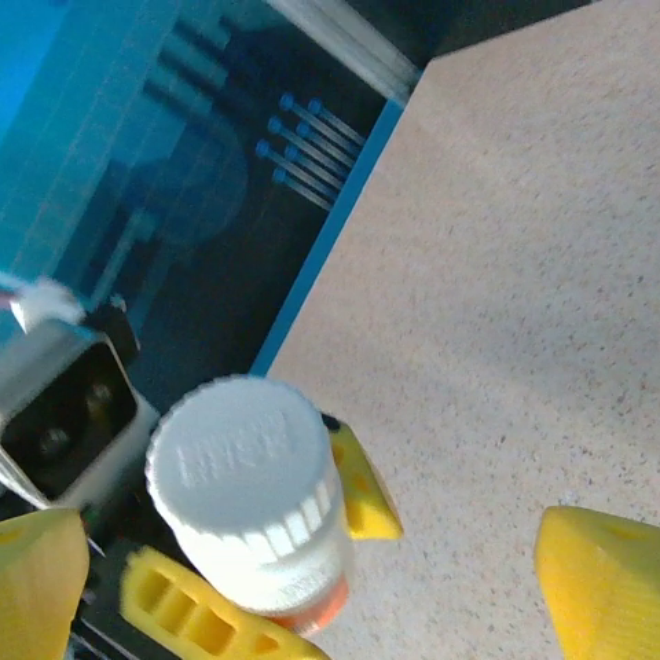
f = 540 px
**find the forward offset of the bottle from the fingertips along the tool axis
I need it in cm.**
approximately 2.3 centimetres

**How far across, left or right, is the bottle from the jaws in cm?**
left 1.4 centimetres

